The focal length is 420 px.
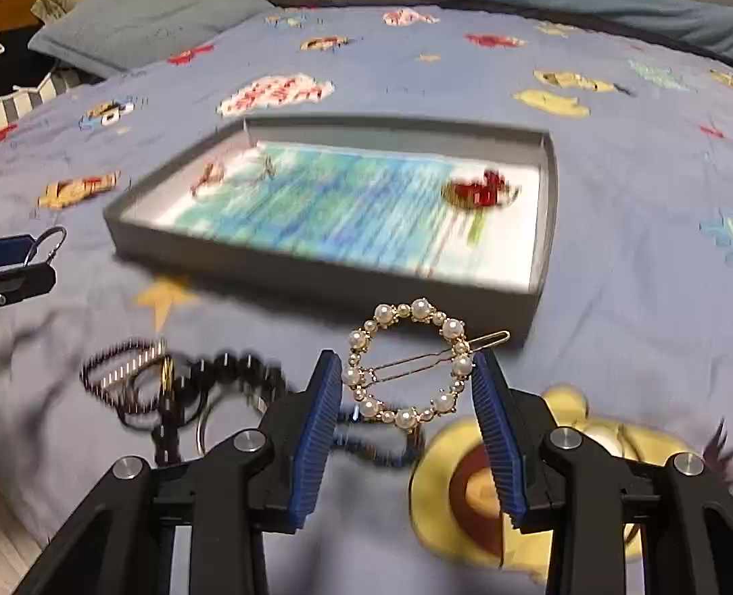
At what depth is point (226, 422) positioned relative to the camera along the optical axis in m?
0.19

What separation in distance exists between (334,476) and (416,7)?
1.22 m

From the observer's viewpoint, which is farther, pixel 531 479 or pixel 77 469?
pixel 77 469

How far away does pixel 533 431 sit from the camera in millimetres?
80

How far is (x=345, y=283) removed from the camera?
0.20m

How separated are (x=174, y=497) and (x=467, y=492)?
0.12m

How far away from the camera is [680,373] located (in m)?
0.16

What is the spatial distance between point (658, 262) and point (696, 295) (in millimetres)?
35

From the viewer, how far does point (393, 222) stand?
0.27 m

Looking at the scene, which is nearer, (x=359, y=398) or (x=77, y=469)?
(x=359, y=398)

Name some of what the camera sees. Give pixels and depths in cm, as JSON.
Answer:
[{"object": "grey pillow", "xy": [152, 15], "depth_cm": 77.8}, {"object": "round pearl hair clip", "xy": [420, 306], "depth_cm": 14.5}]

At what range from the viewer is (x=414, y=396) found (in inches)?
7.14

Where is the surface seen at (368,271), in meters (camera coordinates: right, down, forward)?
(0.001, -0.012, 0.184)

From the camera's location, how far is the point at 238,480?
0.07 metres

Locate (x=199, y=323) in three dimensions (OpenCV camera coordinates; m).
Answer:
(-0.097, 0.016, 0.229)

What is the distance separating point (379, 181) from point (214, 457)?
0.884 feet

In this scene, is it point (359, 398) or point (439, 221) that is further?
point (439, 221)

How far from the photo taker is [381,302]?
0.20 metres
